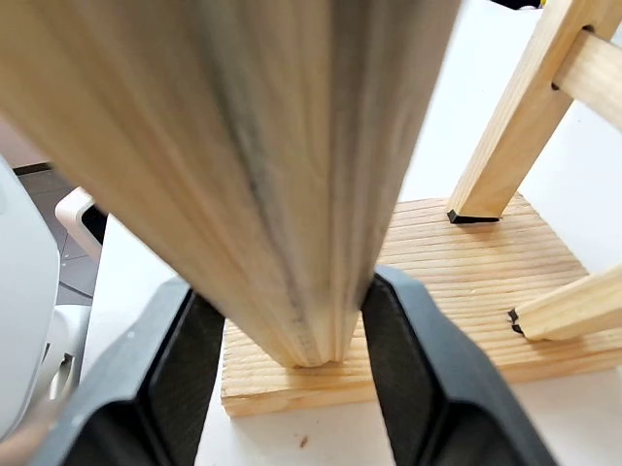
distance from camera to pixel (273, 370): 6.2 in
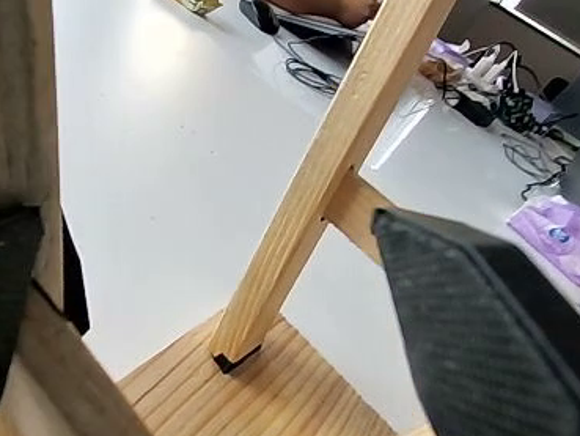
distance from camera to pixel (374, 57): 8.2 in
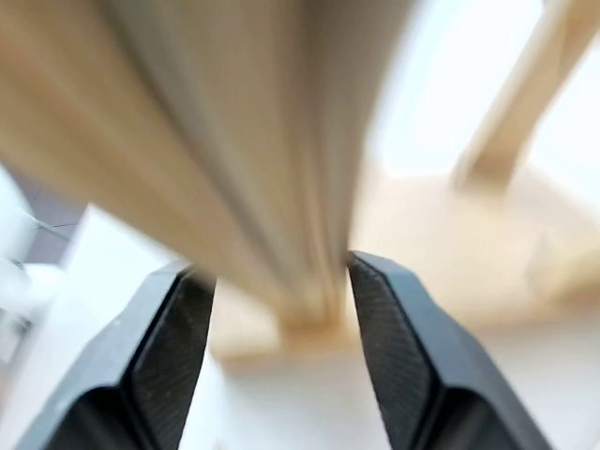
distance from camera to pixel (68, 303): 7.5 in
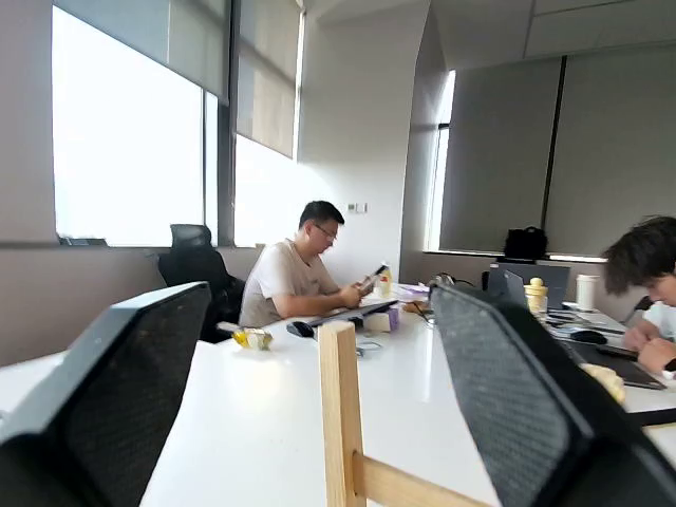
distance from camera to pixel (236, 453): 15.6 in
